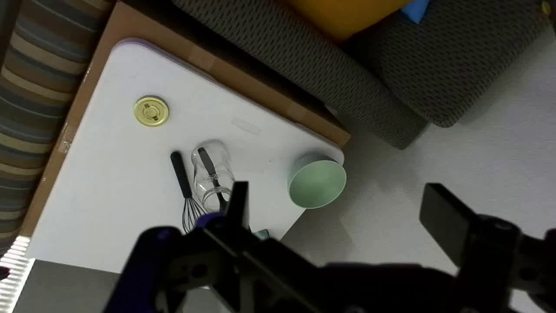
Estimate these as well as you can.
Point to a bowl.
<317, 185>

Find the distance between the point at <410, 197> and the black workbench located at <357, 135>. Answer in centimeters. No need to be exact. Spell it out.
Black workbench not found.

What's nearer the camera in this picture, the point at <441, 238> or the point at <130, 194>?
The point at <441, 238>.

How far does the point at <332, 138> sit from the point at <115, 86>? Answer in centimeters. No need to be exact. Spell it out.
Fifty-two centimetres.

